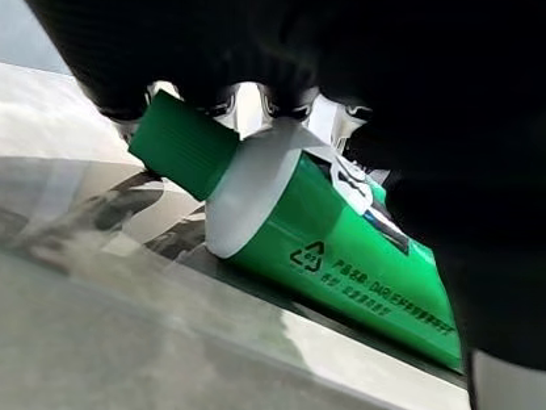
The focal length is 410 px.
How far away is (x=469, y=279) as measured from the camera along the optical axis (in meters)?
0.063

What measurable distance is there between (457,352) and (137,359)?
0.405 feet

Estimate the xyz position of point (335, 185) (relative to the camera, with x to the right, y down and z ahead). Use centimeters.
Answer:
(1.9, -0.5, 12.5)

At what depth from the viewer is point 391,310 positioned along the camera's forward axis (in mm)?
136

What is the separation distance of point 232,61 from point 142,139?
0.114ft

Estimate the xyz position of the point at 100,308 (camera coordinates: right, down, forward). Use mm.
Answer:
(-36, 21, 82)

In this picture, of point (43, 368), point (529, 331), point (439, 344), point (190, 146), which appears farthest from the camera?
point (439, 344)

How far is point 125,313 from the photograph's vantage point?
8.4 cm

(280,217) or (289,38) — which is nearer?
(289,38)

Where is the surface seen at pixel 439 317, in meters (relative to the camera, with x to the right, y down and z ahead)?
(0.059, 0.040, 0.144)

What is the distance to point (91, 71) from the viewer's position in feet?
0.328

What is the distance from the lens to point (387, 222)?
136mm

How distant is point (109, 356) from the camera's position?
8.6cm

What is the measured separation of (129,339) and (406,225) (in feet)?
0.202

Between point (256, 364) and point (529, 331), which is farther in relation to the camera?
point (256, 364)

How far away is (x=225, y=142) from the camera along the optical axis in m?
0.116

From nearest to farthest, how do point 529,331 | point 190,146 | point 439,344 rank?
1. point 529,331
2. point 190,146
3. point 439,344

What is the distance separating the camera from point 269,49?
0.075 meters

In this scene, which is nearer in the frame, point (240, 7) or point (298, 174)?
point (240, 7)

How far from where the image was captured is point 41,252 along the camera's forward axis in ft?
0.270

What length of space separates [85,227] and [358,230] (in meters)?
0.077

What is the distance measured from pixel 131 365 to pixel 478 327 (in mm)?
70
